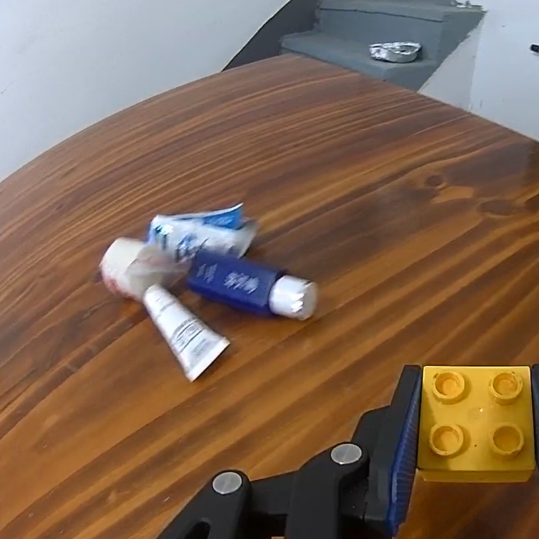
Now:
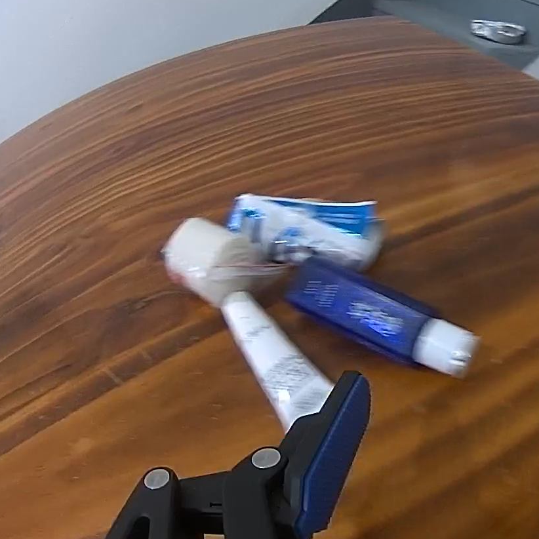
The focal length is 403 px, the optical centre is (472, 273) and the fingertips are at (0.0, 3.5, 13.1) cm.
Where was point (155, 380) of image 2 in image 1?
[101, 362]
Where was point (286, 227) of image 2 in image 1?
[185, 235]
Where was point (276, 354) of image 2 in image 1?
[178, 320]
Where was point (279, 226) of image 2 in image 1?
[180, 235]
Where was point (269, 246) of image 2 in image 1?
[175, 252]
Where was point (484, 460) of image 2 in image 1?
[326, 378]
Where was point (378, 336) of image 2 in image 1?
[244, 295]
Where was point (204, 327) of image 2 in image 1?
[133, 318]
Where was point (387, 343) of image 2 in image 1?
[250, 300]
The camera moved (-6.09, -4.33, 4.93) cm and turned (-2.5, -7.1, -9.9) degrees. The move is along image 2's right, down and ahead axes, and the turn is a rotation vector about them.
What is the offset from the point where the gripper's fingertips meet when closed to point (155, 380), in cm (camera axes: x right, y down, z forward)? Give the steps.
Match in image 1: (101, 362)
Lens distortion: too large to triangulate
Depth ≈ 14.5 cm
Right of the camera ≈ -15.3 cm
Down from the camera ≈ 5.2 cm
From the fingertips = (right, down, depth) − fingertips = (-15.3, 5.2, 14.5) − (0.0, 3.5, 13.1) = (-15.3, 1.7, 1.4) cm
If I closed now, would that point be between the fingertips? no
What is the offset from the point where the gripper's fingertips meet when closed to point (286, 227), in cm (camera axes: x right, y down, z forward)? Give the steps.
Match in image 1: (185, 235)
Lens distortion: too large to triangulate
Depth ≈ 19.2 cm
Right of the camera ≈ -9.6 cm
Down from the camera ≈ -2.4 cm
From the fingertips = (right, down, depth) − fingertips = (-9.6, -2.4, 19.2) − (0.0, 3.5, 13.1) = (-9.6, -5.9, 6.1) cm
If I closed now, would that point be between the fingertips? no
